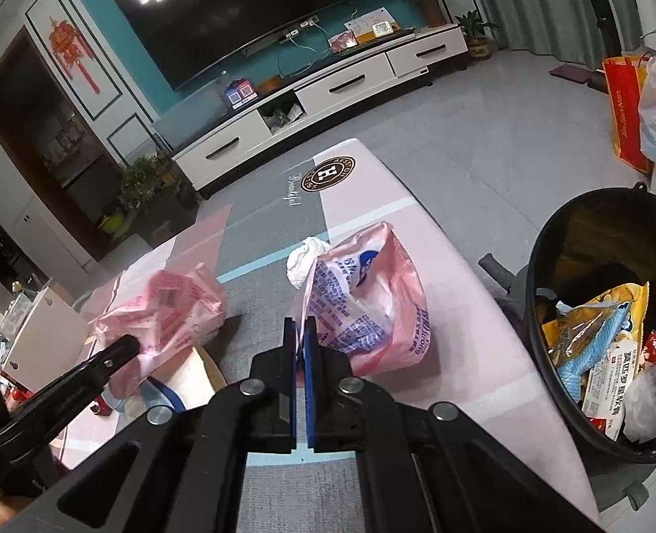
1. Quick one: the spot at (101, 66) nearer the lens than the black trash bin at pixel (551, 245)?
No
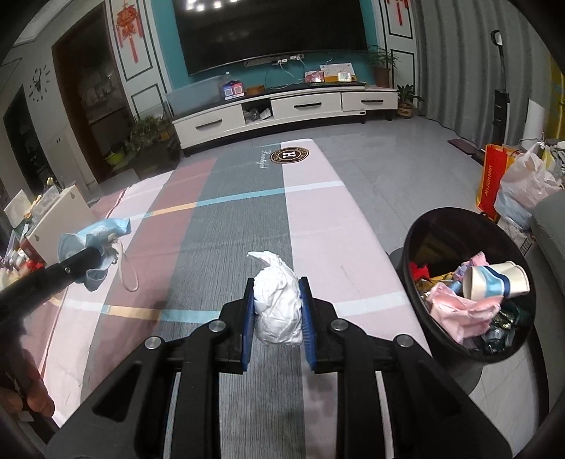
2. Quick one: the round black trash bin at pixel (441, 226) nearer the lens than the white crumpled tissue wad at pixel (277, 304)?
No
